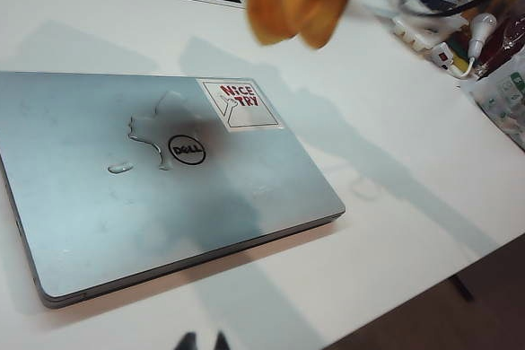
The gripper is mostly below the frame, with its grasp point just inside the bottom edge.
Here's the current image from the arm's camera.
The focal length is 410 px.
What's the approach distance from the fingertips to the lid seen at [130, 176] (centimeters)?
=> Approx. 26 centimetres.
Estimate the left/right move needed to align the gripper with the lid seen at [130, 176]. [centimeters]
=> From here, 10 centimetres to the left.
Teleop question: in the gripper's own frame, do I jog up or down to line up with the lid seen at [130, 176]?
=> Move down.
